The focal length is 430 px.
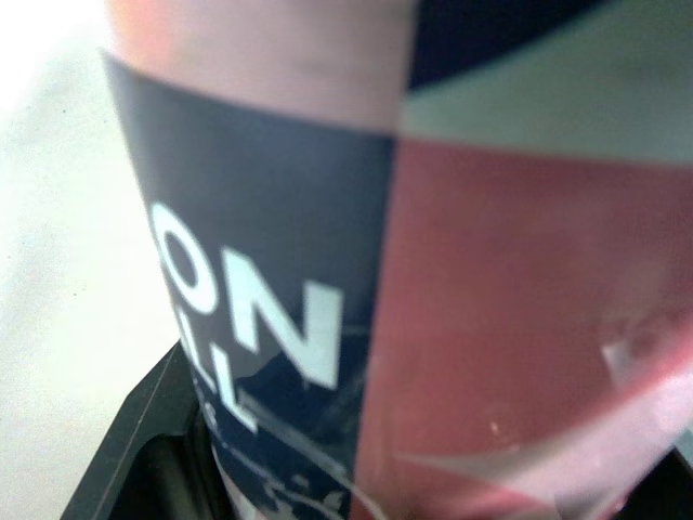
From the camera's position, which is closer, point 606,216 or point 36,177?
point 606,216

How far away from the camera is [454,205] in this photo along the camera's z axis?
1.79 inches

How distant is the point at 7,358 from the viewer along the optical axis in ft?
0.383

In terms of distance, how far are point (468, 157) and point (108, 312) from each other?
11.8 centimetres

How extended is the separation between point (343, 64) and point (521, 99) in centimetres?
1.9

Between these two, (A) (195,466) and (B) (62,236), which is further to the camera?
(B) (62,236)

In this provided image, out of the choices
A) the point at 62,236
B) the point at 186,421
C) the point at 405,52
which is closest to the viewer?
the point at 405,52

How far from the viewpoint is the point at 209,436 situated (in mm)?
65

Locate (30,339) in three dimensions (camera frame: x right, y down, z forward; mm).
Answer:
(-90, 23, 119)

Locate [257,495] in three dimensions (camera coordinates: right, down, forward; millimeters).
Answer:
(-13, 35, 62)

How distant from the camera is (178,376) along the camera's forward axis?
0.236 ft

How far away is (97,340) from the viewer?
12.0 cm

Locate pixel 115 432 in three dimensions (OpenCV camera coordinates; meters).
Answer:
(-0.035, 0.026, 0.063)

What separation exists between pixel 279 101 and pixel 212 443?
2.01 inches

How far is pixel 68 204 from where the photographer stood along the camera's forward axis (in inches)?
5.58

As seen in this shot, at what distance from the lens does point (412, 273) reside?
46 millimetres

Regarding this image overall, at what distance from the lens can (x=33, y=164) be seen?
0.488ft

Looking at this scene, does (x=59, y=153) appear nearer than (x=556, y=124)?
No

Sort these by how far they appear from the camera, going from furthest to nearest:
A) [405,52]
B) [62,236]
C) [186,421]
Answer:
1. [62,236]
2. [186,421]
3. [405,52]

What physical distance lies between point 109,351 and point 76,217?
0.166 ft

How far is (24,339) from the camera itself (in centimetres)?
11.9

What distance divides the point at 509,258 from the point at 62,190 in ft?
0.504

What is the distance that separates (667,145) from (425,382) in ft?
0.120
